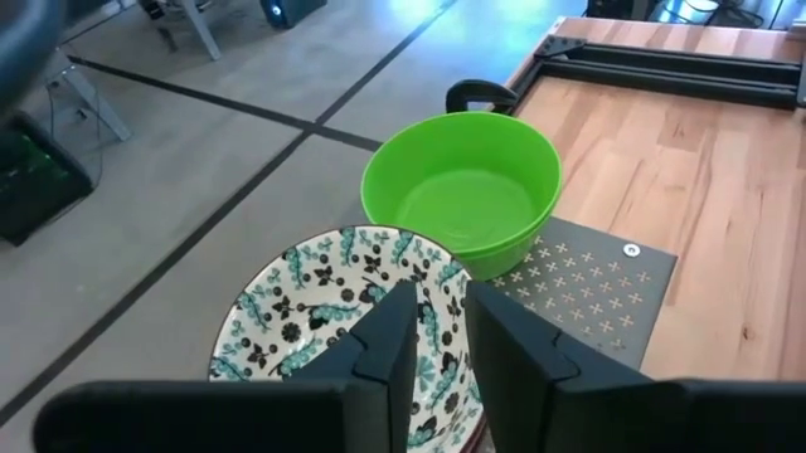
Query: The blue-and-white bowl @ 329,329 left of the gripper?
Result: Yes
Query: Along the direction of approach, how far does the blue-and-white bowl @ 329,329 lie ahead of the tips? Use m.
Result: Around 0.088 meters forward.
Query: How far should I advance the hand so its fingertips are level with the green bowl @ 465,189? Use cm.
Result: Around 19.3 centimeters forward.
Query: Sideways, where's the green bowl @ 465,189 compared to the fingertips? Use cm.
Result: 3.2 centimeters right or so.
